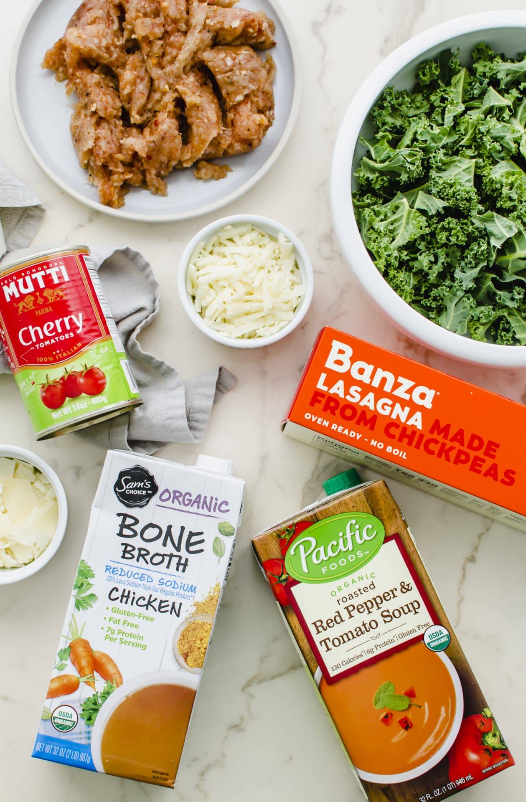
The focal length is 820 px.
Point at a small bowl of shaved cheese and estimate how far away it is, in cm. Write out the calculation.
Position in the image: (246, 280)
Edge pixels: (184, 255), (307, 308)
Size in the image = √((307 - 184)² + (308 - 255)²) = 134 px
Real size ≈ 9.1 cm
Distance from the camera = focal length × real size / size in the image = 820 × 9.1 / 134 = 55.7 cm
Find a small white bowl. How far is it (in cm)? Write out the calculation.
Position in the image: (268, 230)
Edge pixels: (184, 309), (306, 252)
Size in the image = √((306 - 184)² + (309 - 252)²) = 135 px
Real size ≈ 9.1 cm
Distance from the camera = focal length × real size / size in the image = 820 × 9.1 / 135 = 55.3 cm
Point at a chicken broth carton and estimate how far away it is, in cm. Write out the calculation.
Position in the image: (141, 617)
Edge pixels: (100, 771), (179, 465)
Size in the image = √((179 - 100)² + (771 - 465)²) = 316 px
Real size ≈ 19.1 cm
Distance from the camera = focal length × real size / size in the image = 820 × 19.1 / 316 = 49.6 cm
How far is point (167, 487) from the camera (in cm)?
50.4
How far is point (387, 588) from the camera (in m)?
0.514
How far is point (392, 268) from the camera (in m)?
0.518
